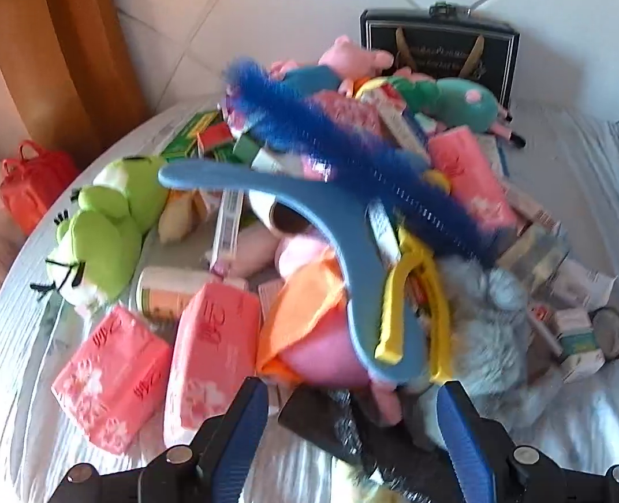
Operator: the depth at the spot at pixel (373, 69)?
Robot: Approx. 0.465 metres.
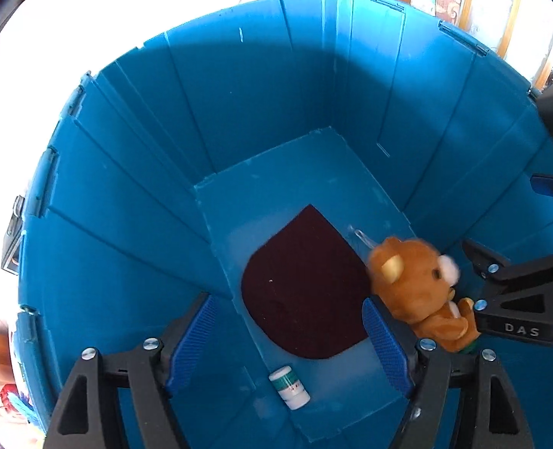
Operator: the depth at the spot at pixel (241, 239)?
Robot: Approx. 0.374 metres.
